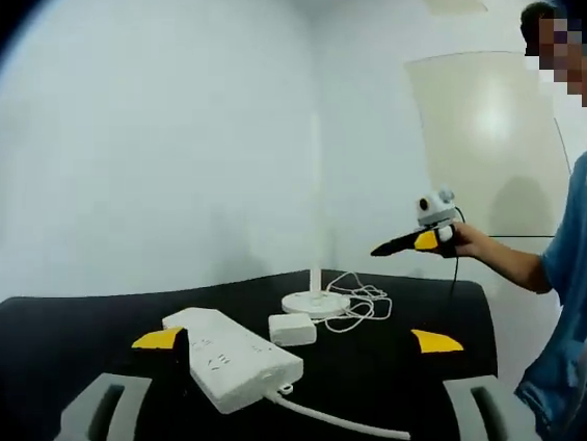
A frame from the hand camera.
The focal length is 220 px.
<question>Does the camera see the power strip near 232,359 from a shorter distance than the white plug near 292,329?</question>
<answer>yes</answer>
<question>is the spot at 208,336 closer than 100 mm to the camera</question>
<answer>no</answer>
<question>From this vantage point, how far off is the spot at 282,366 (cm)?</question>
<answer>roughly 17.8 cm</answer>
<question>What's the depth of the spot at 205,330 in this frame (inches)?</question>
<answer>roughly 9.4 in</answer>
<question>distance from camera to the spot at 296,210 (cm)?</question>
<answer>roughly 88.2 cm</answer>
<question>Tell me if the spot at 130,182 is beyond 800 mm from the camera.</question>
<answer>no</answer>
